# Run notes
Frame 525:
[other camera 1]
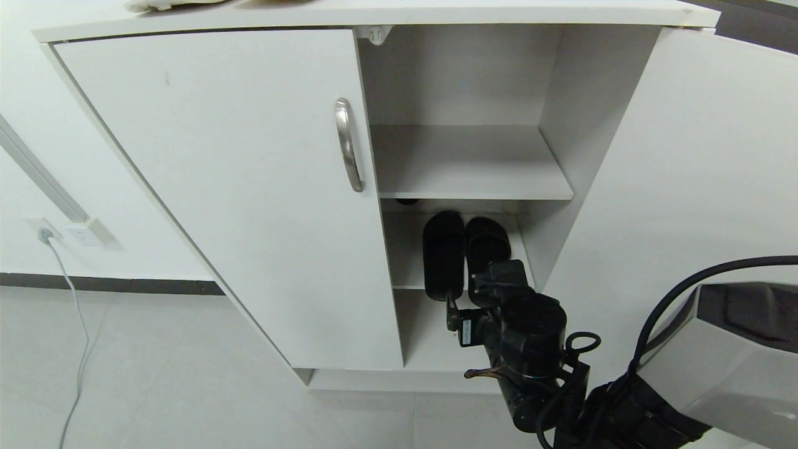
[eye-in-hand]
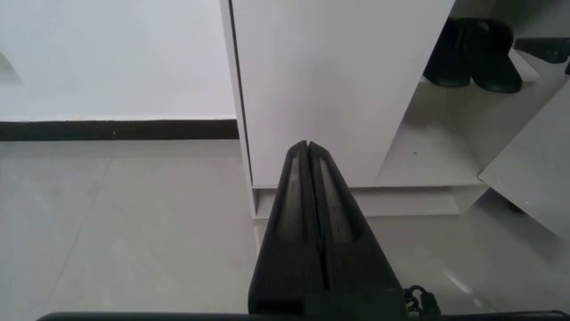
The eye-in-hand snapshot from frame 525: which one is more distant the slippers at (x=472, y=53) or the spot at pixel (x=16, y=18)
spot at pixel (x=16, y=18)
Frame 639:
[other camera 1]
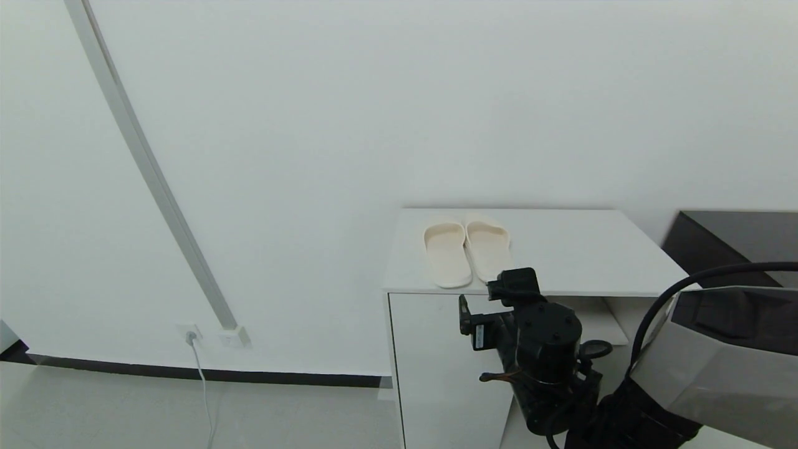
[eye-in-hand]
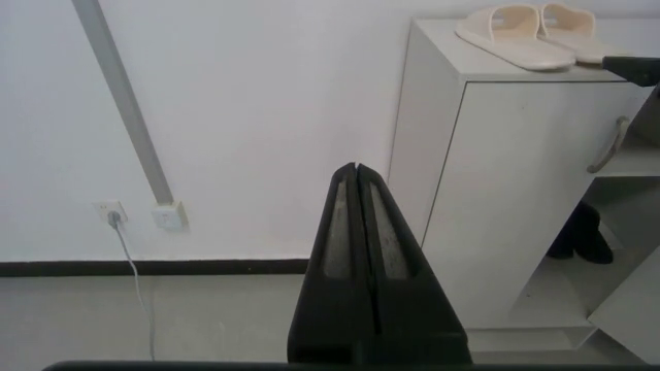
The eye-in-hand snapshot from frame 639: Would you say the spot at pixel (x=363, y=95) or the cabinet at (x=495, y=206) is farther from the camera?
spot at pixel (x=363, y=95)
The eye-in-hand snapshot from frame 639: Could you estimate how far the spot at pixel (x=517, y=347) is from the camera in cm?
79.5
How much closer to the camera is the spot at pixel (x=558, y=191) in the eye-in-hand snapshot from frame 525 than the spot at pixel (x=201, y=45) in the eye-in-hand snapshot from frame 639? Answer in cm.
13.2
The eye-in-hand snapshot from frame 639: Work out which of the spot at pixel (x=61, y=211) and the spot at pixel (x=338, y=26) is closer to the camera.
spot at pixel (x=338, y=26)
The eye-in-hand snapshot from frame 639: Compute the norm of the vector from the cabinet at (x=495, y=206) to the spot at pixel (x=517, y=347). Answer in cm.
54.1
